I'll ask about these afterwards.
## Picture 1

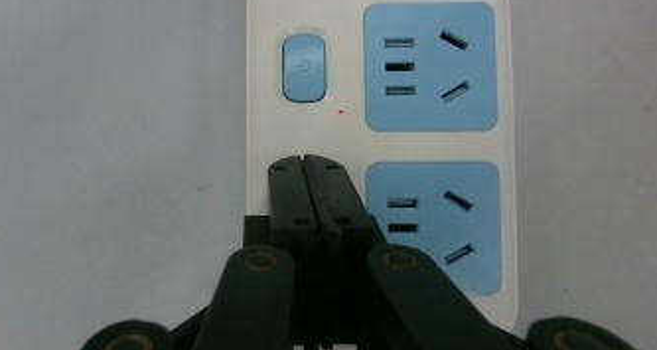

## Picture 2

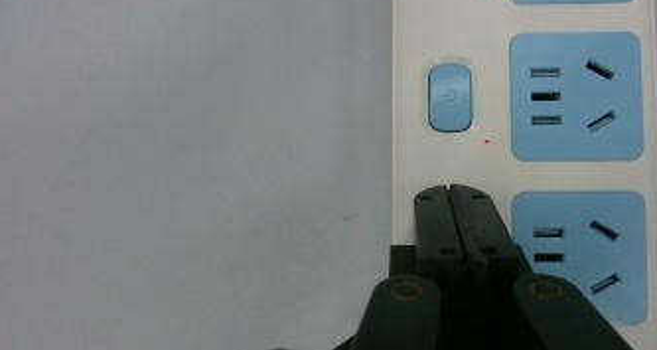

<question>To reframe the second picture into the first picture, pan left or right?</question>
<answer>right</answer>
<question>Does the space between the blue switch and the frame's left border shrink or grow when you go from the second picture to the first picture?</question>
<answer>shrink</answer>
